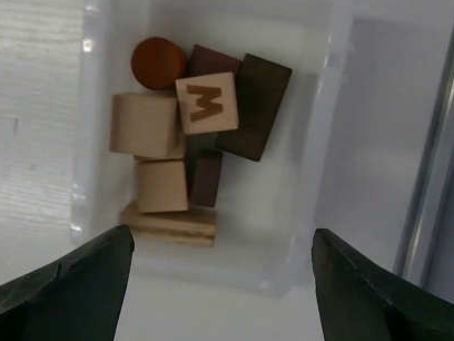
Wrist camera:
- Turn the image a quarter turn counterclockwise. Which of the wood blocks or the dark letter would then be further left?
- the dark letter
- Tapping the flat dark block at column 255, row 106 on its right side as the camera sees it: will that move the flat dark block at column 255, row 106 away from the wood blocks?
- no
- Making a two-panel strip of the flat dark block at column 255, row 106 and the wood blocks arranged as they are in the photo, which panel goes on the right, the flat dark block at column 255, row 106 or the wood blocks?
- the flat dark block
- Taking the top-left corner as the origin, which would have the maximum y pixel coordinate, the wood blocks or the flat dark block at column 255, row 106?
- the wood blocks
